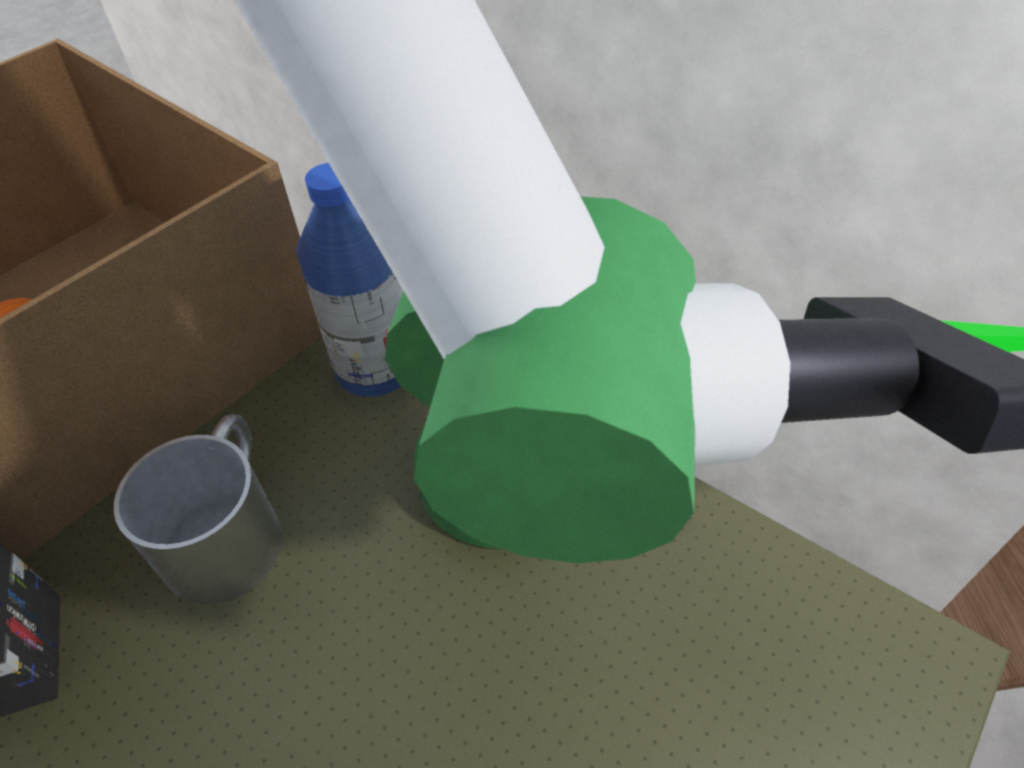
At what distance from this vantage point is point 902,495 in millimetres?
730

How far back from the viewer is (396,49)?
230mm

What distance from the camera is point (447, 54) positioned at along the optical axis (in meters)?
0.234

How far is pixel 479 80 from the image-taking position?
23.8 cm

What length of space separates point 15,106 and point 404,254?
0.602 metres

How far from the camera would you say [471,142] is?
0.771 feet

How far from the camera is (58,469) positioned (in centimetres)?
52.3

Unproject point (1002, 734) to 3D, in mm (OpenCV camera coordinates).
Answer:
(808, 578, 1273)

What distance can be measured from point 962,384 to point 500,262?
0.624 feet

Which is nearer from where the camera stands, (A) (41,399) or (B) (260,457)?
(A) (41,399)

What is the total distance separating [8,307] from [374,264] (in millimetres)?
311

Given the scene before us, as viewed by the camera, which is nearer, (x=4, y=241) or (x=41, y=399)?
(x=41, y=399)

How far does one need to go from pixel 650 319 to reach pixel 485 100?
0.086 meters

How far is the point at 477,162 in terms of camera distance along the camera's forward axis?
0.236m

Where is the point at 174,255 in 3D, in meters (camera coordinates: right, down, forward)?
(-0.224, -0.085, 0.512)

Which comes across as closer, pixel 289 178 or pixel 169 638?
pixel 169 638

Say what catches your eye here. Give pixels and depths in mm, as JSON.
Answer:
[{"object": "mug", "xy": [192, 505], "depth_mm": 549}]

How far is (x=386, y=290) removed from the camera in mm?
551
